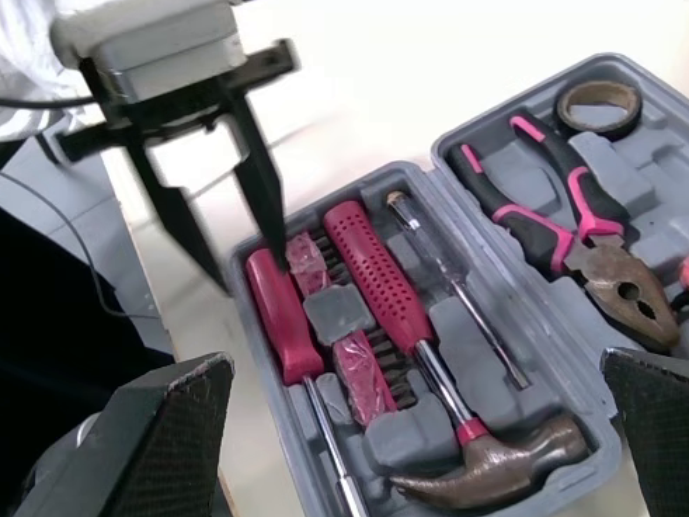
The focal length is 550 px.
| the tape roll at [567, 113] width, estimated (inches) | 1.7 |
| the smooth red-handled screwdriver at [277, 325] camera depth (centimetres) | 27.0 |
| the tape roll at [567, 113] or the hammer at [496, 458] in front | hammer |
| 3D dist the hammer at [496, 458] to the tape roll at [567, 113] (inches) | 7.7 |
